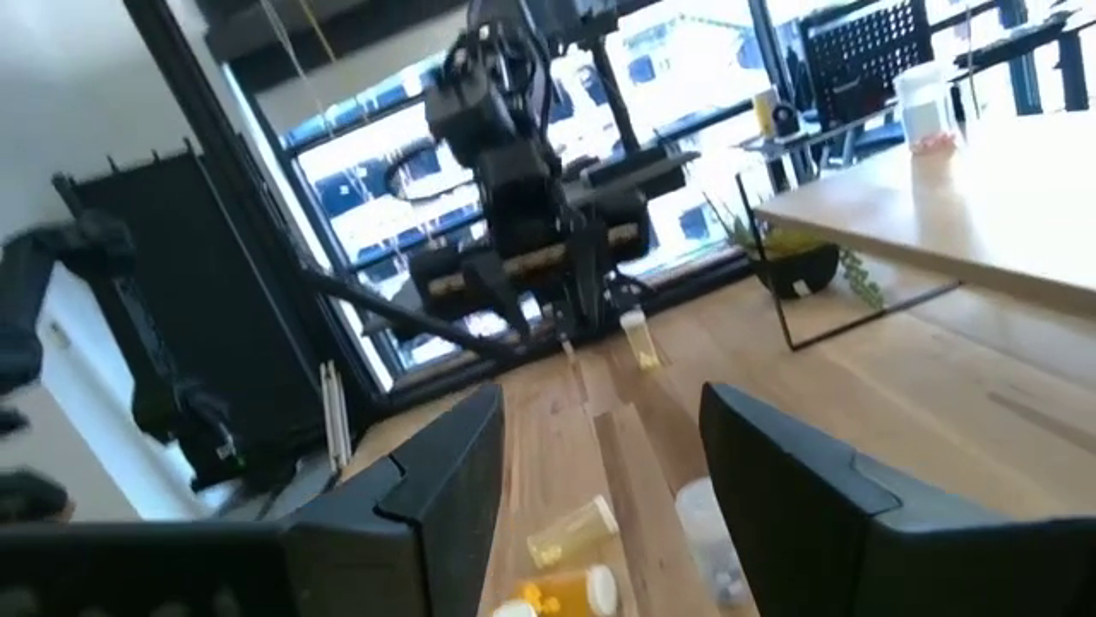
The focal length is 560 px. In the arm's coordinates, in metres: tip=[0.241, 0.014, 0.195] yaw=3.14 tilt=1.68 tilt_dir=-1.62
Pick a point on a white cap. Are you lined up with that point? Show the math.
White cap: at (600, 575)
Going straight down, the gripper lands: below the image
Error right in the image ≈ -0.055 m
Error up in the image ≈ 0.178 m
Image right, in the arm's axes = (cos(yaw), sin(yaw)) = (cos(3.14), sin(3.14)) = (-1.000, 0.002)
Image up, in the arm's axes = (-sin(yaw), cos(yaw)) = (-0.002, -1.000)
Move = error right * image right + error up * image up = -0.055 * (-1.000, 0.002) + 0.178 * (-0.002, -1.000) = (0.055, -0.178) m
New position = tip + move = (0.241, 0.014) + (0.055, -0.178) = (0.296, -0.164) m
Length of the move = sqrt(0.055^2 + (-0.178)^2) = 0.186 m
Lined up (within 0.02 m)? 0.186 >= 0.02, so no
